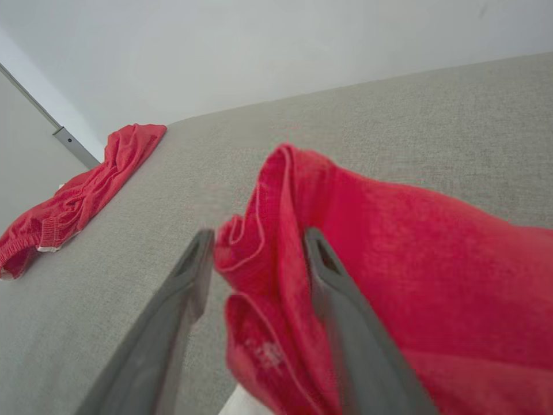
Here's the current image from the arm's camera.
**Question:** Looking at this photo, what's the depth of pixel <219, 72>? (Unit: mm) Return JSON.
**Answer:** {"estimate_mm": 612}

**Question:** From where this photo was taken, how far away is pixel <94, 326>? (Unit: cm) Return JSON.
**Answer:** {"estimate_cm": 22.6}

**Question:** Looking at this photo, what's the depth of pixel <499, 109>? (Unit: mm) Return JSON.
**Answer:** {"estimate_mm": 202}

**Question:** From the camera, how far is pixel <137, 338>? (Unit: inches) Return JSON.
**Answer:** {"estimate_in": 2.5}

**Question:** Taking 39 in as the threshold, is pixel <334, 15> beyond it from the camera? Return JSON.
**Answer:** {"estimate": false}

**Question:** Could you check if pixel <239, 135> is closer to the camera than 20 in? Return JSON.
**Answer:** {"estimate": true}

